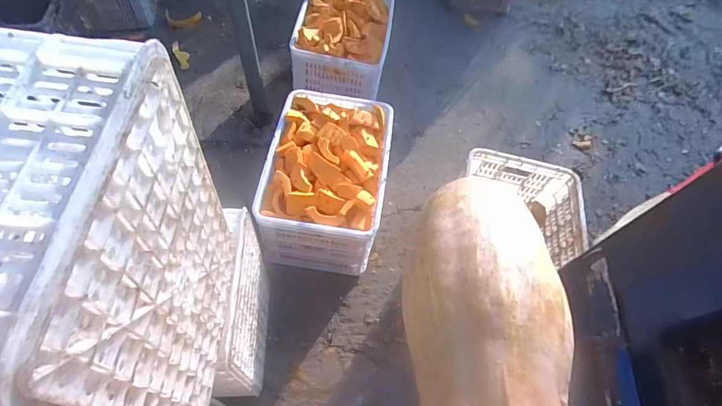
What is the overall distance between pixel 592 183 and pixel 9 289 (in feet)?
6.199

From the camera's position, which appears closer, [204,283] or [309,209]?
[204,283]

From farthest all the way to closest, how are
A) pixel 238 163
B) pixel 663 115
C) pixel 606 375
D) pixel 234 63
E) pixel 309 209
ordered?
1. pixel 663 115
2. pixel 234 63
3. pixel 238 163
4. pixel 309 209
5. pixel 606 375

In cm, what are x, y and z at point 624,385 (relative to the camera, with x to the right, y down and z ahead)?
(27.8, 19.4, 44.4)

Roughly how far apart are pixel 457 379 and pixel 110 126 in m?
0.340

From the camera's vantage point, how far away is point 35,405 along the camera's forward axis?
0.263m

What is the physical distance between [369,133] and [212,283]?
2.651 feet

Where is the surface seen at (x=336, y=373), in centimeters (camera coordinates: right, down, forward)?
(-7.6, 51.1, 122.2)

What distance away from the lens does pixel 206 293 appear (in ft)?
2.052

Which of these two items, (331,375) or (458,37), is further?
(458,37)

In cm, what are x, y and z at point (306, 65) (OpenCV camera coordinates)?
(-21.6, -53.6, 161.2)

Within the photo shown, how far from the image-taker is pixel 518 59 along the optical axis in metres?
2.136

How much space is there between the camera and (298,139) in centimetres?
131.2

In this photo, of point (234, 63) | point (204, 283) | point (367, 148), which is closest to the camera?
point (204, 283)

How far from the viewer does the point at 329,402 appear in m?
1.180

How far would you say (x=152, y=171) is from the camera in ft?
1.327

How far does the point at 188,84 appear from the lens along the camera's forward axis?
181.7 cm

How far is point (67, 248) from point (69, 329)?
0.206ft

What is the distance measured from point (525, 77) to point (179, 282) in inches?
78.84

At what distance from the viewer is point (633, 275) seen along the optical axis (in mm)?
506

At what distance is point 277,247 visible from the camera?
1287mm

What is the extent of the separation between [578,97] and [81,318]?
2197 millimetres

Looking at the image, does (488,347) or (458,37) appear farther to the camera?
(458,37)
